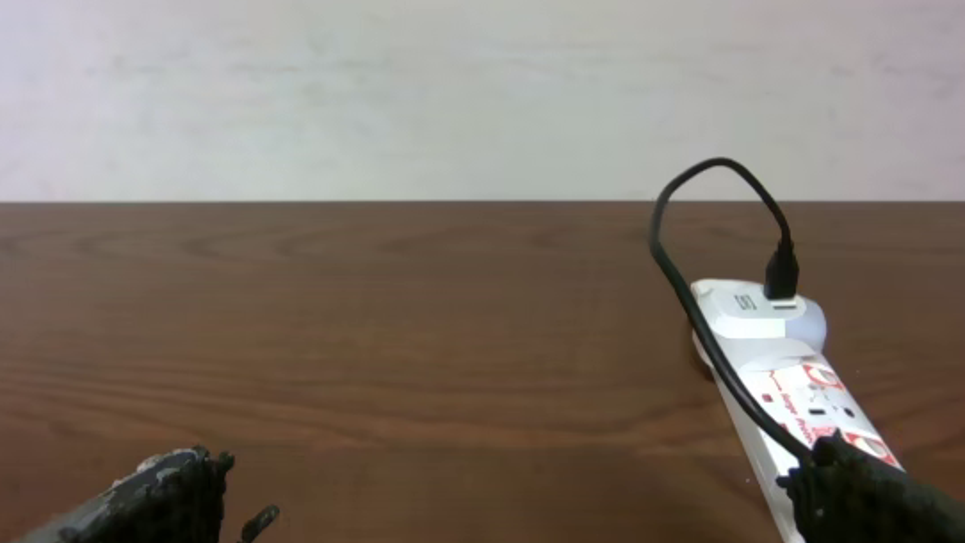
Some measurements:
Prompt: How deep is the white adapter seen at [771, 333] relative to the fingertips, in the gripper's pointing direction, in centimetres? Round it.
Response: About 22 centimetres.

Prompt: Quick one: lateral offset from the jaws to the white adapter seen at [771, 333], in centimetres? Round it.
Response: 16 centimetres right.

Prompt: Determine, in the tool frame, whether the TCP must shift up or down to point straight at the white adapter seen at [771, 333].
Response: Down.

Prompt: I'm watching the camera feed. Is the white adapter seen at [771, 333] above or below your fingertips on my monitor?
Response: Above.

